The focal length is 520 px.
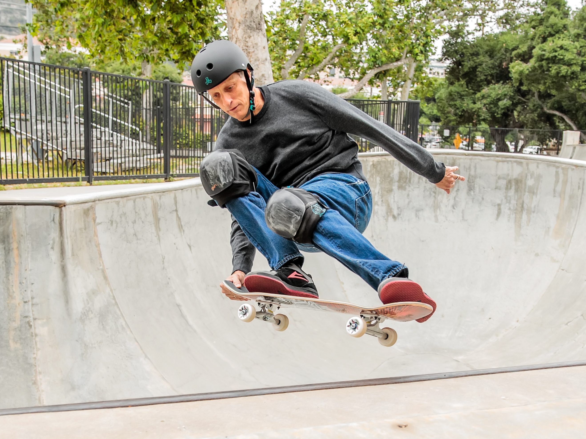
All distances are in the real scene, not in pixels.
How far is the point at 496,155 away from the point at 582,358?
4070 millimetres

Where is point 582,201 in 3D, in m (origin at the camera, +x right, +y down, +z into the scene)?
(3.72, -0.23, 6.73)

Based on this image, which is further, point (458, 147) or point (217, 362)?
point (458, 147)

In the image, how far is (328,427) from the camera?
1.88 metres

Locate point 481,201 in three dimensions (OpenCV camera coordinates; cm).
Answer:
(290, -27, 806)

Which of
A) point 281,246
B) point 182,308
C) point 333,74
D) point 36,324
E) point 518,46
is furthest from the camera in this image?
point 518,46

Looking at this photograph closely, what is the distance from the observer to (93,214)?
451 centimetres

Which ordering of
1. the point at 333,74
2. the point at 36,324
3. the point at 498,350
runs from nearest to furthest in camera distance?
the point at 36,324, the point at 498,350, the point at 333,74

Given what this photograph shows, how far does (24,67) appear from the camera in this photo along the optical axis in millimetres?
7699

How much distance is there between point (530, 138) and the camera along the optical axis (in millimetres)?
31344

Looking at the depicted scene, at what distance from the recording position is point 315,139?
2.93 metres

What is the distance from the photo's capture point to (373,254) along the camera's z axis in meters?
2.63

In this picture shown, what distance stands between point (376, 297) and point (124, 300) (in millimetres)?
3990

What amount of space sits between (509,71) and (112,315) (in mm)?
36803

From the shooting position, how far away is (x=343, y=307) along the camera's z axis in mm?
2840

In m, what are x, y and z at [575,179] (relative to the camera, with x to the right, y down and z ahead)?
(3.74, -0.53, 6.93)

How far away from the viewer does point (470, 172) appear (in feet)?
27.4

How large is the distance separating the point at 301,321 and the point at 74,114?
5.16m

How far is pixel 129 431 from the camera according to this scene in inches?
75.5

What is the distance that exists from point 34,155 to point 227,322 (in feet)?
21.6

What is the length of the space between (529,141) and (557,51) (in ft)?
17.1

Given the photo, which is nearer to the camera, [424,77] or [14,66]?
[14,66]

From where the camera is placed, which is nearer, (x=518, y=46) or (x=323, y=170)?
(x=323, y=170)
